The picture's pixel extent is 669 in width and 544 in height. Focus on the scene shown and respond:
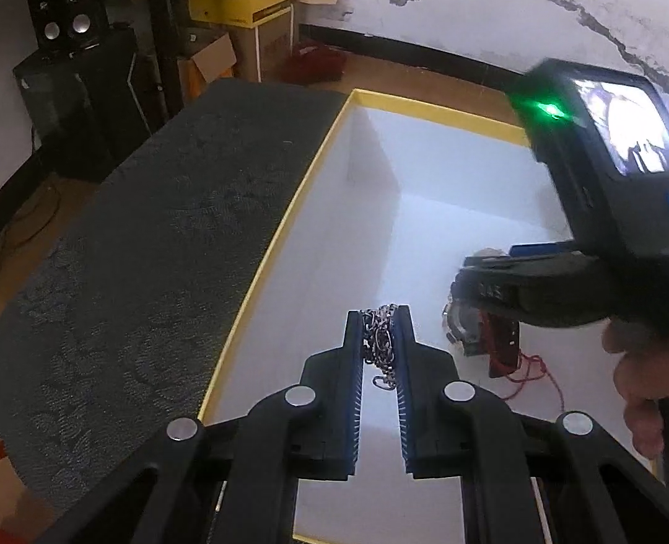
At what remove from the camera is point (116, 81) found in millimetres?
752

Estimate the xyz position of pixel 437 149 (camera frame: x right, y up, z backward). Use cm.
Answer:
(8.9, 10.6, -31.2)

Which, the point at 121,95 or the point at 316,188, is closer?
the point at 316,188

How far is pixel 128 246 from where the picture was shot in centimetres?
31.9

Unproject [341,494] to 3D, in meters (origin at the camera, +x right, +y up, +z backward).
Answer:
(0.001, -0.145, -0.217)

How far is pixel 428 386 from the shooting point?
0.083m

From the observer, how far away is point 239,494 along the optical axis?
5.6 centimetres

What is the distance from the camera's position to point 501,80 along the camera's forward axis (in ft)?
4.351

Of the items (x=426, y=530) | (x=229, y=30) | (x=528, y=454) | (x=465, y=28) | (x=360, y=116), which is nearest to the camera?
(x=528, y=454)

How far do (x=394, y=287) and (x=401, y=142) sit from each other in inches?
4.97

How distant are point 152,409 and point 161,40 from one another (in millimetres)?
813

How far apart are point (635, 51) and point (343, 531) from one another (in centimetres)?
173.6

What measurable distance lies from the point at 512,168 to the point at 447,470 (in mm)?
300

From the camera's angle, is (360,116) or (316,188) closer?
(316,188)

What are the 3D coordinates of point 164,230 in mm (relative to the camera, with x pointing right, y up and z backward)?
(-160, 35, -332)

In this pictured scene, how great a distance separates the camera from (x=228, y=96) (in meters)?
0.464

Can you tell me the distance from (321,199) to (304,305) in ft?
0.265

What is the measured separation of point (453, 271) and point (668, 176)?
0.225m

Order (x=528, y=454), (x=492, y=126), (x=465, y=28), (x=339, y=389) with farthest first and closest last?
(x=465, y=28)
(x=492, y=126)
(x=339, y=389)
(x=528, y=454)

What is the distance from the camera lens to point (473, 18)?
1.167 meters

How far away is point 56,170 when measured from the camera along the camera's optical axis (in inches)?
38.10

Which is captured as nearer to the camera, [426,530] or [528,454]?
[528,454]

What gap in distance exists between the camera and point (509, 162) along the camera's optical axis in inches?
11.66
